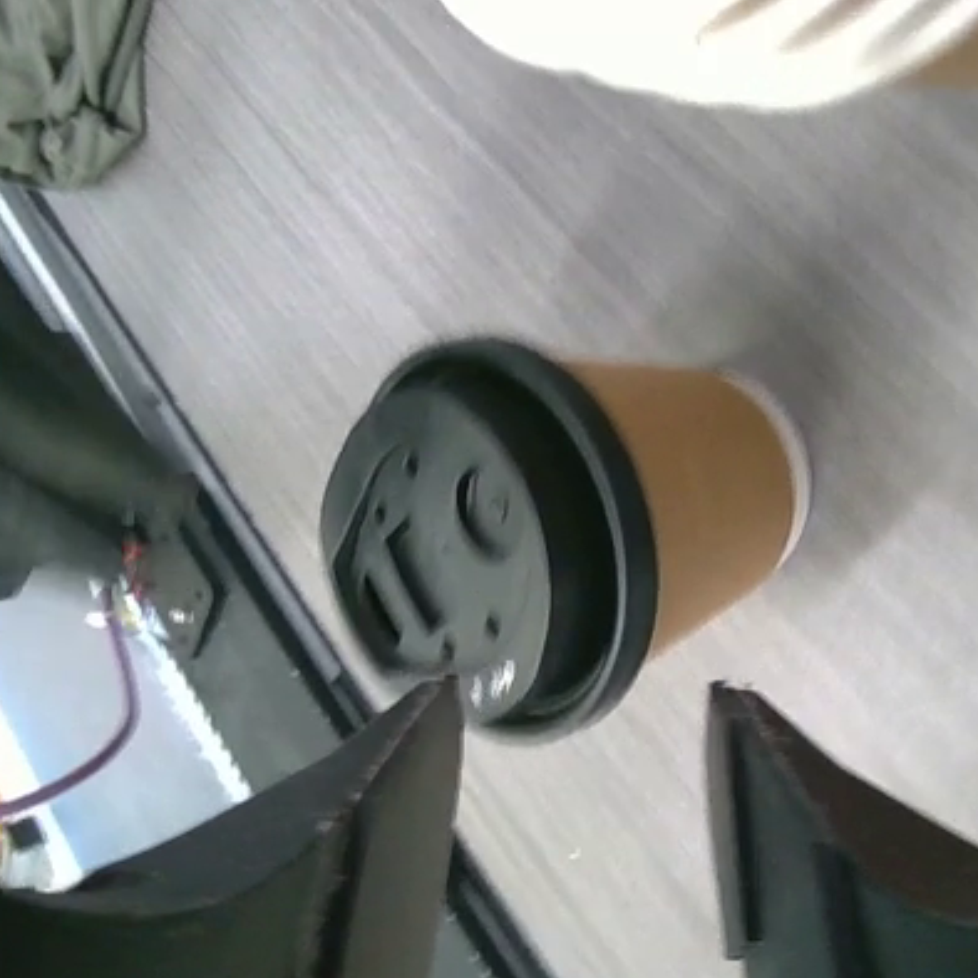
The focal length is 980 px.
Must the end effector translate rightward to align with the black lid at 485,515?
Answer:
No.
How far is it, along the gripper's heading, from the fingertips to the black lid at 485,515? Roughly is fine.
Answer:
That'd be 5 cm.
